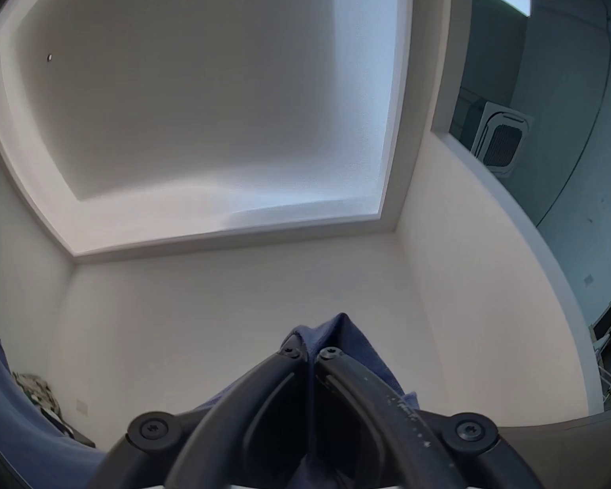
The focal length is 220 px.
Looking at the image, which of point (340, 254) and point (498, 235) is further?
point (340, 254)

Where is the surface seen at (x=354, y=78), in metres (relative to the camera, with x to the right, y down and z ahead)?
(0.261, -0.922, 0.999)

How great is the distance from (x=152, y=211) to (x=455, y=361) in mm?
2307

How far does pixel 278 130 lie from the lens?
4.044 ft

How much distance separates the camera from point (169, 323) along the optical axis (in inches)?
49.65

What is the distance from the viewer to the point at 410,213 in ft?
4.266

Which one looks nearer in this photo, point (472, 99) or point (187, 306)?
point (187, 306)

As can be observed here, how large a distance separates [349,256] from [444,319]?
0.732 meters

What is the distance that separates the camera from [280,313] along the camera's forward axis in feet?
4.214

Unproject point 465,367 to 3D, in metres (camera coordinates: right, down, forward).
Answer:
(0.735, 0.582, 0.764)

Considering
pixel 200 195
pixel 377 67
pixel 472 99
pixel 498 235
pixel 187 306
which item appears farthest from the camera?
pixel 472 99

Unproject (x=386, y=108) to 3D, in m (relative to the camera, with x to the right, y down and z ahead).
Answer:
(0.485, -0.829, 1.148)

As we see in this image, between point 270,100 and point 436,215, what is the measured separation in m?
1.090

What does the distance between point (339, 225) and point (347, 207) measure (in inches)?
7.80

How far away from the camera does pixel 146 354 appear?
1.123m

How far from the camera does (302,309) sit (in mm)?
1290

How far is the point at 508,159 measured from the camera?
206.9 centimetres

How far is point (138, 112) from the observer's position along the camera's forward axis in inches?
38.00

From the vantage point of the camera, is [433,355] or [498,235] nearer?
[498,235]

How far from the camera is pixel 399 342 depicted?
1.101m

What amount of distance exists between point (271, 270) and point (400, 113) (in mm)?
1206

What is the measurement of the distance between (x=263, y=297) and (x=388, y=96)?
4.749 ft

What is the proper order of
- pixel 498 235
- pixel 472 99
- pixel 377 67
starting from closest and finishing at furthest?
pixel 498 235
pixel 377 67
pixel 472 99
